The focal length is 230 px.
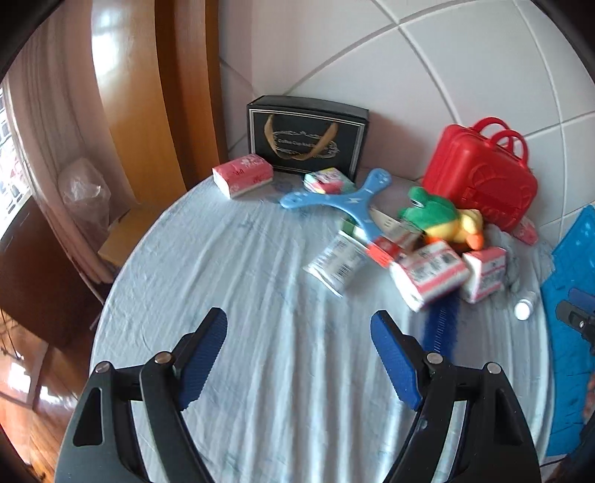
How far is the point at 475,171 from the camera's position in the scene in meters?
0.33

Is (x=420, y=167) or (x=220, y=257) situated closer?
(x=220, y=257)

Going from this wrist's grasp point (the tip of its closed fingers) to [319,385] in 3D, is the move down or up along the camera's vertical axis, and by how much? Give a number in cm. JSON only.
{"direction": "down", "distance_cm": 14.5}

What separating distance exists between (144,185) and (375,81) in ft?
2.62

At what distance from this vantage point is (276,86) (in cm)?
49.1

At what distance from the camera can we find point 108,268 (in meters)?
1.04

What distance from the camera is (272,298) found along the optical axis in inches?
13.67

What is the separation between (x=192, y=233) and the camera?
42.1 centimetres

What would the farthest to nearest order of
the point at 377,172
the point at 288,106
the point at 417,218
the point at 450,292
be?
the point at 377,172 → the point at 288,106 → the point at 417,218 → the point at 450,292

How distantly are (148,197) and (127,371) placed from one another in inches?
33.64

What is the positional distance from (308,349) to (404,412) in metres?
0.18

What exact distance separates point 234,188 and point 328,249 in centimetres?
24.2

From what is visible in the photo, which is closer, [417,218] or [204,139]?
[417,218]

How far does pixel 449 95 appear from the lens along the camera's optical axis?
14.82 inches

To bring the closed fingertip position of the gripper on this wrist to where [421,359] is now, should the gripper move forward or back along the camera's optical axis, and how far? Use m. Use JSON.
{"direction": "back", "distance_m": 0.059}

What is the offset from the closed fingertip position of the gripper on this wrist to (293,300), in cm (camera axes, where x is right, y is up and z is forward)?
(-0.5, -4.1, 21.7)

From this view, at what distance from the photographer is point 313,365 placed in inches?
11.26

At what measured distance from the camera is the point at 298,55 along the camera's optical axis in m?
0.41

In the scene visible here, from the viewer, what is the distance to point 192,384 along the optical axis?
0.06 metres

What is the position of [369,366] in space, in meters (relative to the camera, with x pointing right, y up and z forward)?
(0.103, -0.165, 0.284)

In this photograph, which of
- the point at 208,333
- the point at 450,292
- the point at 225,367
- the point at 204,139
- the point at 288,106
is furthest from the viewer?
the point at 204,139

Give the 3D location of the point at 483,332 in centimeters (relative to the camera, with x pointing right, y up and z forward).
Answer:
(35.7, -15.6, 30.7)

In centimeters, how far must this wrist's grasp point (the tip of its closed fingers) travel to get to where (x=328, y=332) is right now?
21.0

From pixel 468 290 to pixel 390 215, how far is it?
0.794 ft

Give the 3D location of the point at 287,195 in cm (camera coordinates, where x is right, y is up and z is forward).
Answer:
(-1.9, 11.7, 47.1)

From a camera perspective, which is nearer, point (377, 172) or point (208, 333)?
point (208, 333)

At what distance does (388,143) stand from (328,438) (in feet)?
2.16
